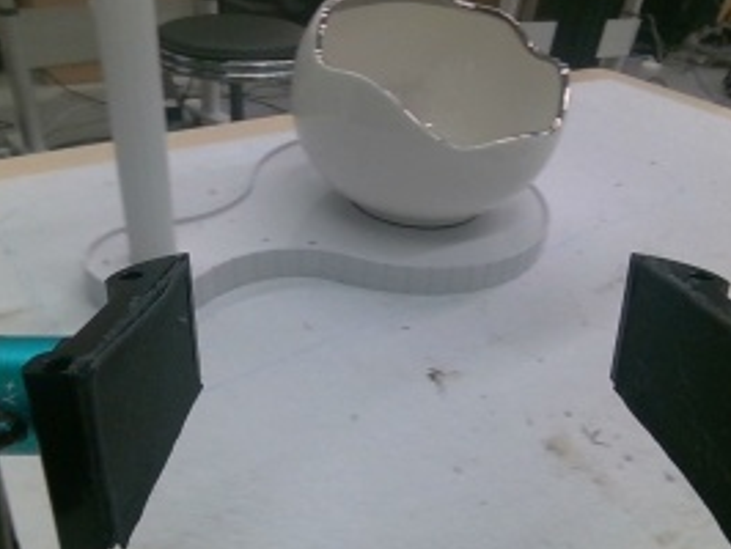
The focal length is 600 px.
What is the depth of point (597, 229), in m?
0.36
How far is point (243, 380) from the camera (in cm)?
22.5
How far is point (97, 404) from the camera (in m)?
0.07
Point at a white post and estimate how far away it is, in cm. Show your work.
Position in the image: (130, 72)
Endpoints: (111, 110), (162, 102)
Span in pixels = √((162 - 111)² + (110 - 102)²) = 52 px
Actual span ≈ 1.9 cm
Depth = focal length · actual span / span in pixels = 600 · 1.9 / 52 = 21.9 cm
